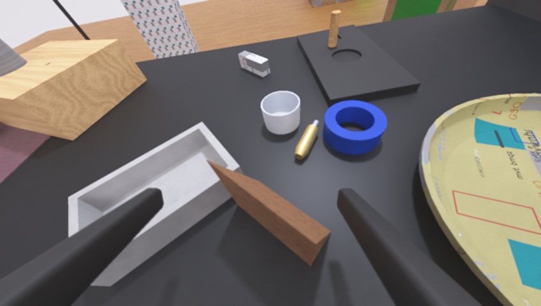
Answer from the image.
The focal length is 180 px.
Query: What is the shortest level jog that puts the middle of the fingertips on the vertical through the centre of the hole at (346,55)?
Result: 238mm
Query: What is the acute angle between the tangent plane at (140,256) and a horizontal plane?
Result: 90 deg
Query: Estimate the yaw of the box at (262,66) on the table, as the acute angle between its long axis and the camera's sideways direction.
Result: 47 deg
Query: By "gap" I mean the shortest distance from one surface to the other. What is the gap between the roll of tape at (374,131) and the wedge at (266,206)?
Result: 65mm
